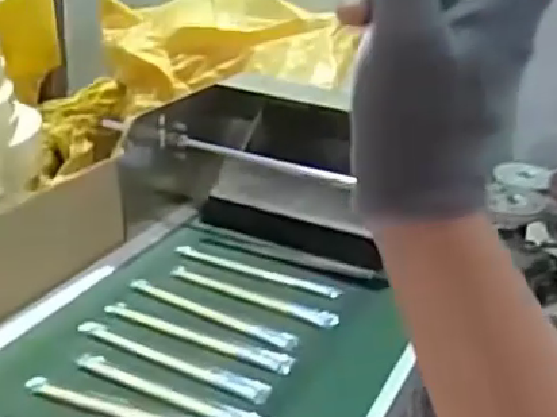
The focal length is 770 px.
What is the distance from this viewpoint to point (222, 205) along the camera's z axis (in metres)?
1.078

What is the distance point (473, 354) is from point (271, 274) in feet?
2.204

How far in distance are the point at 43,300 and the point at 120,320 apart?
0.348 feet

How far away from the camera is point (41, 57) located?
6.744ft

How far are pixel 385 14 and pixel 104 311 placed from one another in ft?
2.255

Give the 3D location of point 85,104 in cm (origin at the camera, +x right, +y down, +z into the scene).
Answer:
(-53.4, -29.5, 221.6)

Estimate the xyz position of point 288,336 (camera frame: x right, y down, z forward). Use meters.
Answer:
(0.013, 0.136, 0.853)

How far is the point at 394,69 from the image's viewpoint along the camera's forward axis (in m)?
0.273

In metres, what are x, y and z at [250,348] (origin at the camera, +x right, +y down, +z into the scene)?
(-0.027, 0.146, 0.841)

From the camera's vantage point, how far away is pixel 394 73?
0.897 feet

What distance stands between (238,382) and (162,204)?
41.5 cm

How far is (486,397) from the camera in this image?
11.75 inches

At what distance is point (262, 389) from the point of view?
780mm

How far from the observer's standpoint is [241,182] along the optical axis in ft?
3.495

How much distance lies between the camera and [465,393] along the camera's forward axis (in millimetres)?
304

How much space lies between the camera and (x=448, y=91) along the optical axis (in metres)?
0.274

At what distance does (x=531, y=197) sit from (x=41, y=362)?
562mm
